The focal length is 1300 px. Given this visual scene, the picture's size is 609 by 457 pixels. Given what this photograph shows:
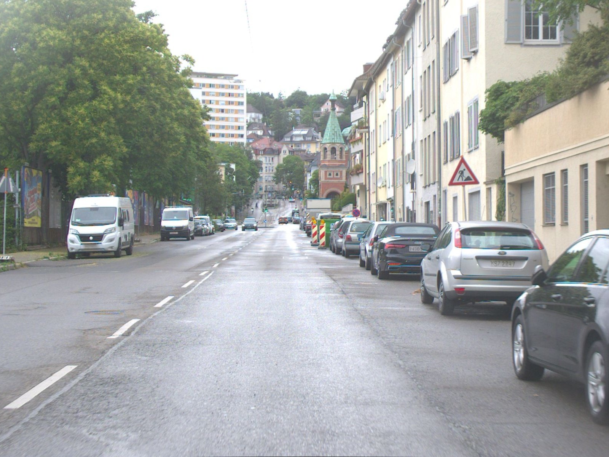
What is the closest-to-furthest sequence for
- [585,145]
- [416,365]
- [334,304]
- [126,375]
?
[126,375] < [416,365] < [334,304] < [585,145]

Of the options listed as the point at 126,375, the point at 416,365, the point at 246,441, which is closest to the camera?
the point at 246,441

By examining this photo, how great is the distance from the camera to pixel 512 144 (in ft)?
150

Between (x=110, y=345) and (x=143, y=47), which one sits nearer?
(x=110, y=345)

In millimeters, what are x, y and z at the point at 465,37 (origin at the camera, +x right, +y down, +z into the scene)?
(6750, -7968, 54724)

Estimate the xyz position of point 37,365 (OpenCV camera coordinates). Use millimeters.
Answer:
(-2709, 1372, 13210)

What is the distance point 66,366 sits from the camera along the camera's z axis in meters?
12.9

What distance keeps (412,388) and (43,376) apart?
136 inches

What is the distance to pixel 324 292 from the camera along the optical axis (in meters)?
25.3

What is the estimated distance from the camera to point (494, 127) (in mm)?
42371

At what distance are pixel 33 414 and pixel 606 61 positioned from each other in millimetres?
22569

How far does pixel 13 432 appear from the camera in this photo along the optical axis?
910cm

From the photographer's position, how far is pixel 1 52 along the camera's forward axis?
60901 millimetres

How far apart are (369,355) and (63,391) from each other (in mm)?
4059

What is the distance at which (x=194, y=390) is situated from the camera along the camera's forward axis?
37.3 feet

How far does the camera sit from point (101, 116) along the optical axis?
5517cm

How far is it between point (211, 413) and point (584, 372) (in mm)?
2985

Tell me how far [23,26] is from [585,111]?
2955 centimetres

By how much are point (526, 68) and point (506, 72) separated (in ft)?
2.37

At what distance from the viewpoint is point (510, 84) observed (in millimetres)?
42829

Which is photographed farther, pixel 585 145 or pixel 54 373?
pixel 585 145

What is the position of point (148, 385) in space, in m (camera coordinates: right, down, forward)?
(-1.39, 1.39, 11.62)

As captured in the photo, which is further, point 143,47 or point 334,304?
point 143,47
